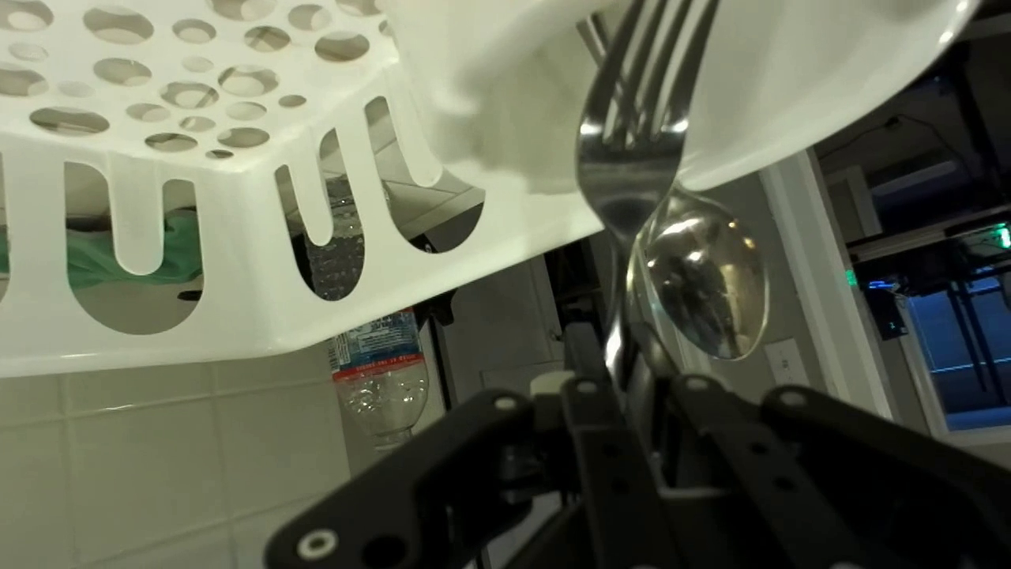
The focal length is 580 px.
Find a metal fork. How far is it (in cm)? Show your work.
Location: (626, 155)
Edge pixels: (577, 172), (667, 194)
Span in pixels = sqrt((667 - 577)^2 + (194 - 172)^2) = 93 px
Real span ≈ 2.4 cm
Depth = focal length * real span / span in pixels = 580 * 2.4 / 93 = 15.0 cm
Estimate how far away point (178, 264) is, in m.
0.404
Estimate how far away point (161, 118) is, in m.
0.271
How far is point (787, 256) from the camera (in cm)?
117.3
